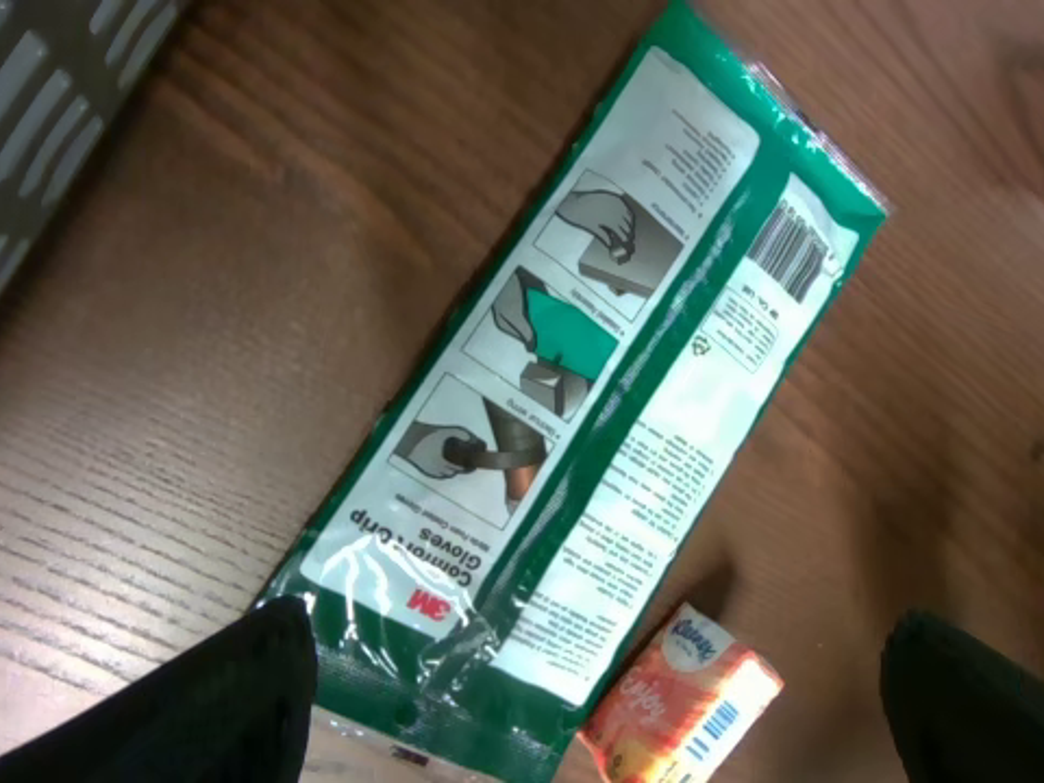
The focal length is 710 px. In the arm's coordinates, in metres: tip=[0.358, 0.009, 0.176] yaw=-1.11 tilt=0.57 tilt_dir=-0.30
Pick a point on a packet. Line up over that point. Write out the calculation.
Packet: pixel (479, 557)
Where the gripper would land: (406, 460)
Error right in the picture ~ 0.026 m
Error up in the picture ~ -0.037 m
Picture right, in the arm's axes = (cos(yaw), sin(yaw)) = (cos(-1.11), sin(-1.11)) = (0.445, -0.896)
Picture up, in the arm's axes = (-sin(yaw), cos(yaw)) = (0.896, 0.445)
Move = error right * picture right + error up * picture up = 0.026 * (0.445, -0.896) + (-0.037) * (0.896, 0.445) = (-0.022, -0.040) m
Goal = tip + move = (0.358, 0.009) + (-0.022, -0.040) = (0.336, -0.031) m
Distance to move = sqrt((-0.022)**2 + (-0.040)**2) = 0.046 m
Lined up already (within 0.02 m)? 0.046 >= 0.02, so no
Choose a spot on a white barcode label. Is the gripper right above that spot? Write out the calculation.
White barcode label: pixel (788, 251)
Where the gripper would land: (406, 460)
Error right in the picture ~ 0.161 m
Error up in the picture ~ 0.084 m
Picture right, in the arm's axes = (cos(yaw), sin(yaw)) = (cos(-1.11), sin(-1.11)) = (0.445, -0.896)
Picture up, in the arm's axes = (-sin(yaw), cos(yaw)) = (0.896, 0.445)
Move = error right * picture right + error up * picture up = 0.161 * (0.445, -0.896) + 0.084 * (0.896, 0.445) = (0.147, -0.107) m
Goal = tip + move = (0.358, 0.009) + (0.147, -0.107) = (0.505, -0.098) m
Distance to move = sqrt(0.147**2 + (-0.107)**2) = 0.182 m
Lined up (within 0.02 m)? 0.182 >= 0.02, so no
